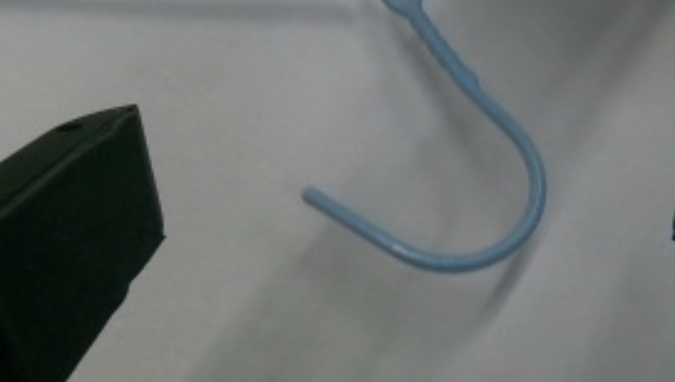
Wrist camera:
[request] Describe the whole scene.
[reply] A blue, curved hook, which looks like the top of a coated wire hanger, lies against a plain pale grey surface. A dark, angular gripper finger enters from the left edge, and a tiny dark bit shows at the right edge. Soft shadows fall across the surface.
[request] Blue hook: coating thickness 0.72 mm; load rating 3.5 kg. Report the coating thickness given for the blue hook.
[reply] The blue hook's coating thickness is given as 0.72 mm.
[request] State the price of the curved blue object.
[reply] Can't tell from the photo.
[request] What depth would a depth sensor at the camera report for the hook near x=534, y=204, in cm? No need to be exact.
[reply] 15 centimeters
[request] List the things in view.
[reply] Blue hanger hook, dark gripper finger, pale surface
